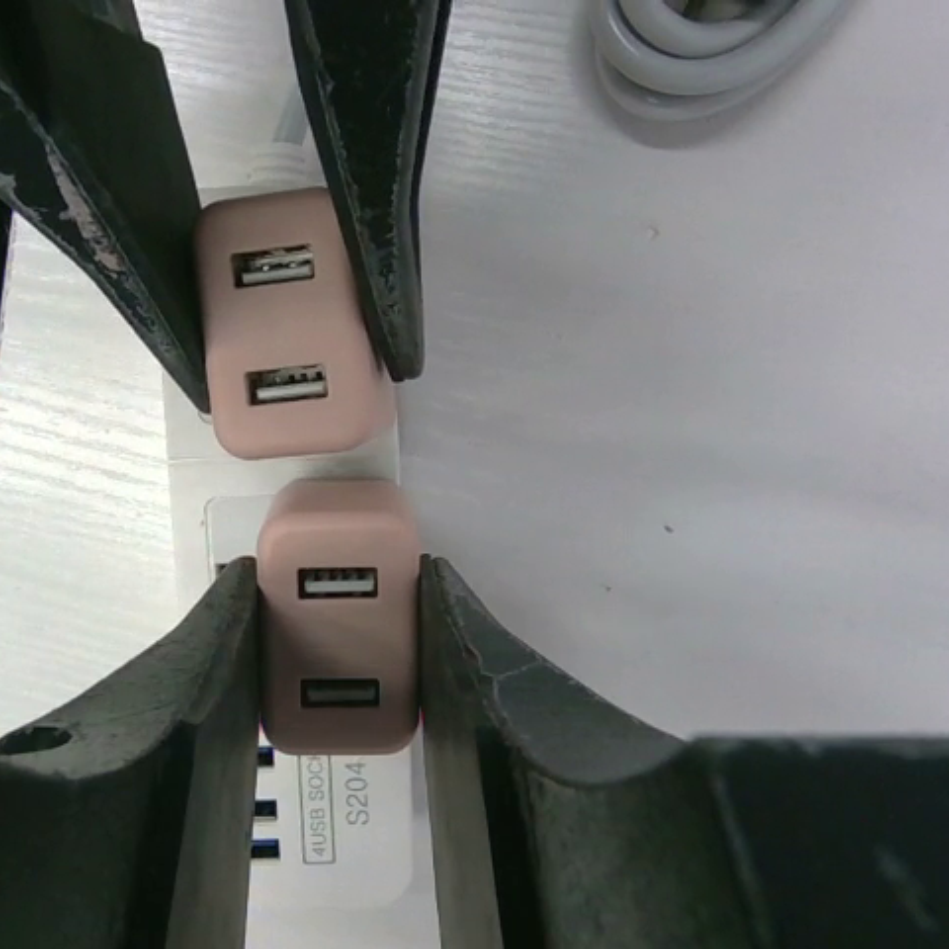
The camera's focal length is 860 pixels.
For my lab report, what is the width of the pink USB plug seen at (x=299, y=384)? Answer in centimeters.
2.4 cm
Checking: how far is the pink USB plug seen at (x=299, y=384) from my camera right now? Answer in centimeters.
13.1 cm
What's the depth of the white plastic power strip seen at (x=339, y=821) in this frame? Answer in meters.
0.195 m
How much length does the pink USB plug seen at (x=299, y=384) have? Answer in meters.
0.039 m
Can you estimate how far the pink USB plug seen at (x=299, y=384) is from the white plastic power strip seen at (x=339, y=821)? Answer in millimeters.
113 mm
